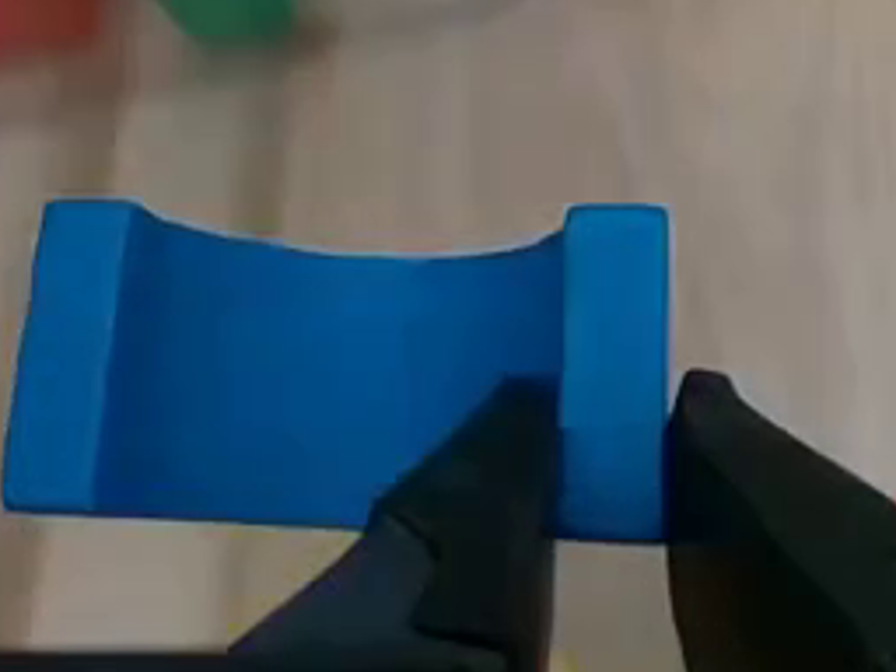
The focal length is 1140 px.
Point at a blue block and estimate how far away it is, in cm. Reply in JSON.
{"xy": [253, 372], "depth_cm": 11.6}
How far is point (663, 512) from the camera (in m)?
0.093
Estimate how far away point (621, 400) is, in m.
0.095
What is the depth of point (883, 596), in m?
0.065
